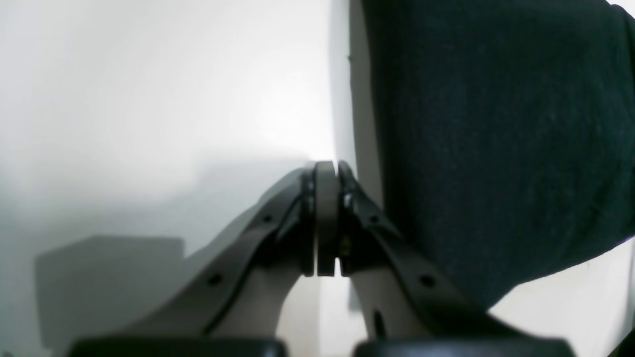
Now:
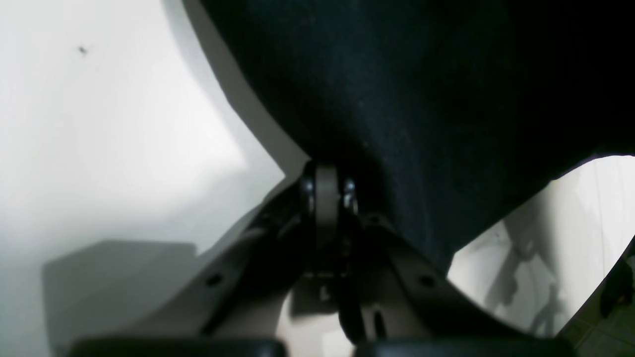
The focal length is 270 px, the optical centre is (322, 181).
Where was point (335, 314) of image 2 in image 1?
hidden
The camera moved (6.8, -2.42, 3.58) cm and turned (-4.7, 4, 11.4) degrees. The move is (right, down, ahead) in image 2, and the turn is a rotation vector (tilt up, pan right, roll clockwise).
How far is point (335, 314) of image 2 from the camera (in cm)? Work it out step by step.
Same point in image 1: hidden, so can't triangulate
Estimated depth ≈ 12.4 cm
